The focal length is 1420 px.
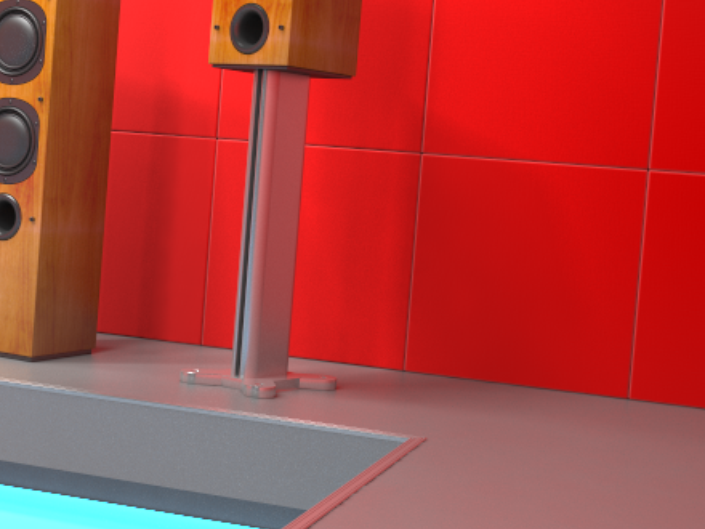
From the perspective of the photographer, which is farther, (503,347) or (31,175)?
(503,347)

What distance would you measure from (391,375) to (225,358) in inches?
15.0

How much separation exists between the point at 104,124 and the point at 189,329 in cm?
59

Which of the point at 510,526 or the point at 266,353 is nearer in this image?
the point at 510,526

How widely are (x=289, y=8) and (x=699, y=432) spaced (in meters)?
1.14

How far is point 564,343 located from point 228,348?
0.79 m

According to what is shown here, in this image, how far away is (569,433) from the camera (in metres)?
2.67

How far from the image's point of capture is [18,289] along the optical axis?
294 centimetres

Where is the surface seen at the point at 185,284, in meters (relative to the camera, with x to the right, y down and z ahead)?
(-0.41, 0.05, 3.42)

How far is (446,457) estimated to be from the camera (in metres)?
2.34

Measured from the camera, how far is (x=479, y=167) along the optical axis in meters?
3.21

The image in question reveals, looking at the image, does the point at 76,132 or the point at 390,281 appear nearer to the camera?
the point at 76,132

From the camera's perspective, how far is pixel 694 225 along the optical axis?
122 inches

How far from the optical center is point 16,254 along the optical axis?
294cm

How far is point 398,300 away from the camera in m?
3.28

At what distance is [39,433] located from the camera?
8.73 ft

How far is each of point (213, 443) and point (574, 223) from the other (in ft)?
3.39

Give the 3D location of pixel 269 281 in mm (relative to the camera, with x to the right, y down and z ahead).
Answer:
(-167, 34, 2854)

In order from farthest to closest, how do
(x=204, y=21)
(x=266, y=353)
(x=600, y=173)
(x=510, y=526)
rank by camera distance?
(x=204, y=21)
(x=600, y=173)
(x=266, y=353)
(x=510, y=526)

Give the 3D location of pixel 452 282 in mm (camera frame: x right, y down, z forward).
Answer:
(224, 41, 3242)

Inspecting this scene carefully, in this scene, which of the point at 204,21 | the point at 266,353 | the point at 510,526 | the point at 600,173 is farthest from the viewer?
the point at 204,21

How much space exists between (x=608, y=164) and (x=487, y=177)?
0.26 meters

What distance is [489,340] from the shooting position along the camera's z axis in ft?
10.6
